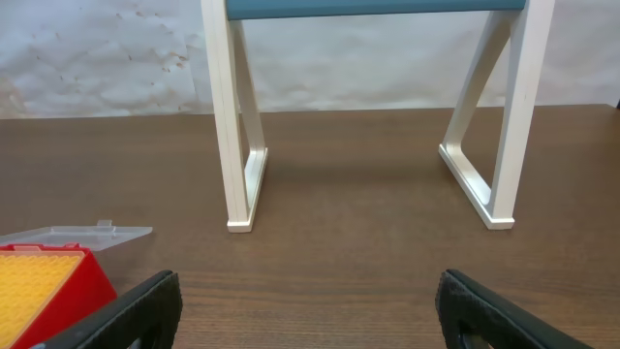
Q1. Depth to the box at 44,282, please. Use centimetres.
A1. About 23.9 centimetres.

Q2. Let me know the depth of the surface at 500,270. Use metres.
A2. About 0.301 metres.

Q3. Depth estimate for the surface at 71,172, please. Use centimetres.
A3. About 47.2 centimetres.

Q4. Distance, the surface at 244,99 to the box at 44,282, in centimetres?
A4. About 26.7 centimetres.

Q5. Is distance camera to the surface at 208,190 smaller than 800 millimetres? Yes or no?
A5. Yes.

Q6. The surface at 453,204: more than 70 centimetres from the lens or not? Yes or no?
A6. No.

